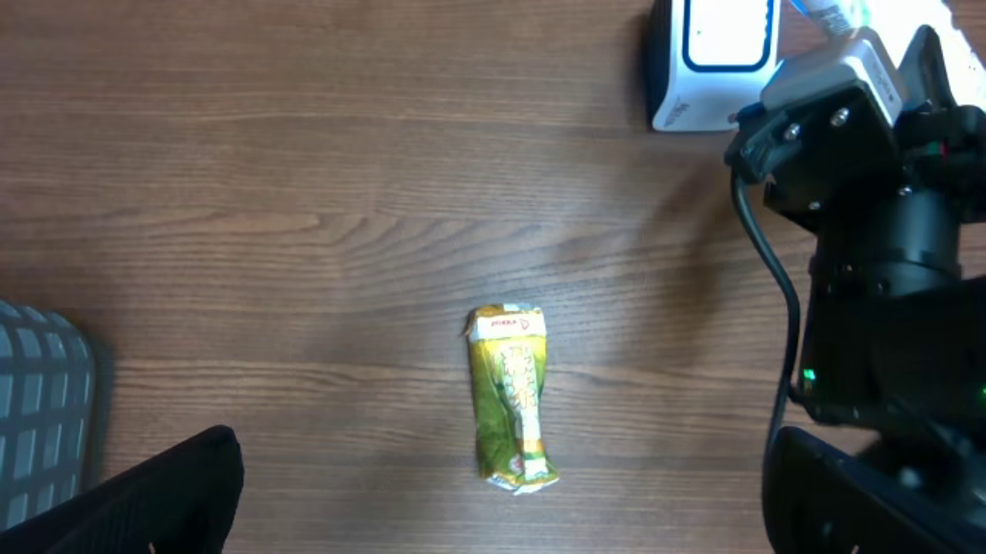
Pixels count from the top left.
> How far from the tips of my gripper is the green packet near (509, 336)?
276mm
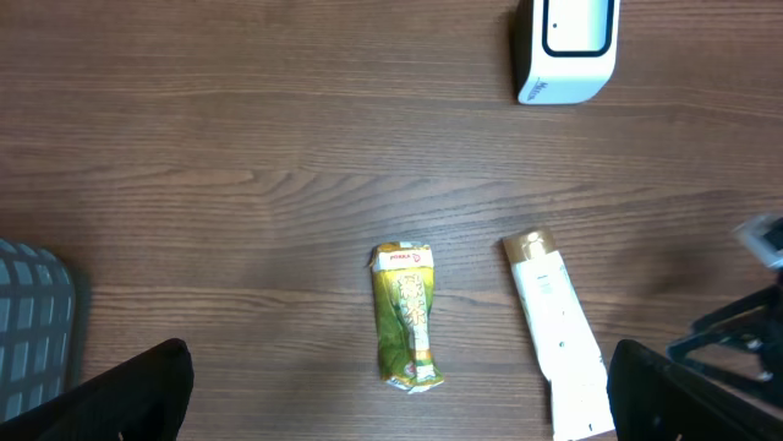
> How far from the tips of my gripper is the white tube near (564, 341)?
336mm
